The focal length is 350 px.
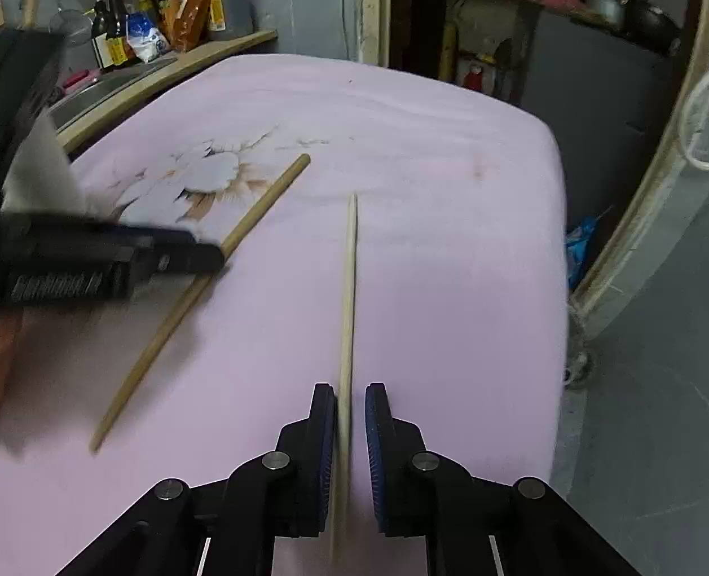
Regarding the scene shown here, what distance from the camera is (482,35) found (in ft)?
4.534

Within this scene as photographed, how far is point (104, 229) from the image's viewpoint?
0.151m

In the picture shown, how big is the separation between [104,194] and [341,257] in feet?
0.742

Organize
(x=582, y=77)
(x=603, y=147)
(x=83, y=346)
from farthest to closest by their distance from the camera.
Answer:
(x=603, y=147) > (x=582, y=77) > (x=83, y=346)

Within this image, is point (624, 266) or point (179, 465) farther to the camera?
point (624, 266)

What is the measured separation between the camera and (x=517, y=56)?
91.4 cm

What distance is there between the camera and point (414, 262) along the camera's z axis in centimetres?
17.6

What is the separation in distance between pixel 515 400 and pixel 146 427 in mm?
159

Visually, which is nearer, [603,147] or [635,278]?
[635,278]

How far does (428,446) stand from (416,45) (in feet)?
5.076

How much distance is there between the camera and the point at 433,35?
3.763 ft

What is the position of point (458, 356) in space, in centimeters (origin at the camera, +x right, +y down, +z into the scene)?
(4.4, 2.9, 14.1)

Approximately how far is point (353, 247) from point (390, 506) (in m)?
0.137

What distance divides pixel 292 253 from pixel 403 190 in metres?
0.085

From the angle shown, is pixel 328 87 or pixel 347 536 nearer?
pixel 347 536

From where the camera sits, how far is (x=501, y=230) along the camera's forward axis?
0.191 m

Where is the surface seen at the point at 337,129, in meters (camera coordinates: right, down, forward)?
(-0.014, -0.135, 0.273)

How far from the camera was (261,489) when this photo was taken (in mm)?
66

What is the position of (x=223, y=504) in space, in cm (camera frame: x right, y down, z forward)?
(-2.8, 4.6, 6.0)

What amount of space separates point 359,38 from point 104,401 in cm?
78.9

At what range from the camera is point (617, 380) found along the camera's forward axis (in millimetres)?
701

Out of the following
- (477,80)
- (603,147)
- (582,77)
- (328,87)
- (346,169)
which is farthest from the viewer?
(477,80)

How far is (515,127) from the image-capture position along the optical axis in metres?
0.296
